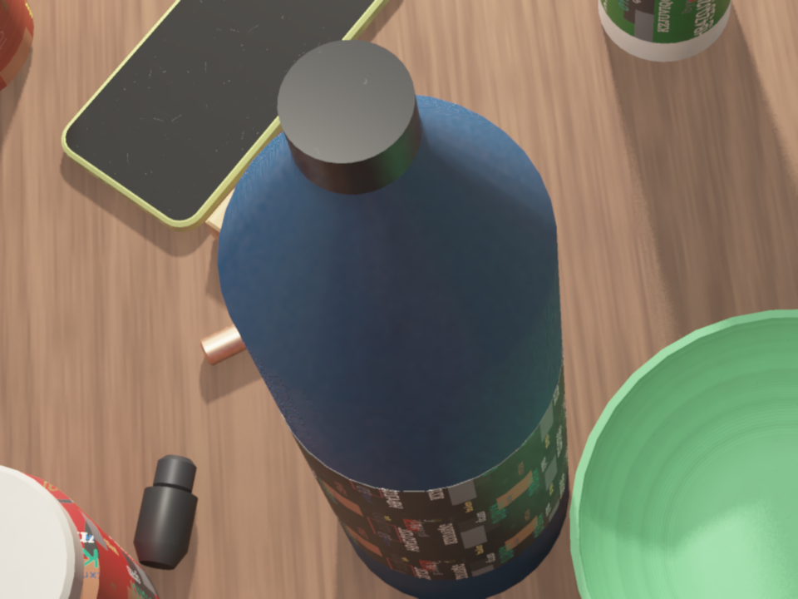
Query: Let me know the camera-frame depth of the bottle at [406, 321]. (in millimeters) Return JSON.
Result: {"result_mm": 417}
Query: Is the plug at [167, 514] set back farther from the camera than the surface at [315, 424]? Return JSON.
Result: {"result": true}
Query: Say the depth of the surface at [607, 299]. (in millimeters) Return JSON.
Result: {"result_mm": 688}
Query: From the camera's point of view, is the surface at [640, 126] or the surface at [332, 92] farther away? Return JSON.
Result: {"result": "surface at [640, 126]"}
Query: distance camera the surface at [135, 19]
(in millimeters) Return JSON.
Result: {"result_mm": 758}
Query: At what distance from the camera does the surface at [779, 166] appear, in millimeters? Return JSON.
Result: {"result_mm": 701}
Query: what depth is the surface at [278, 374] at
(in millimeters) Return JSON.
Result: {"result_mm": 441}
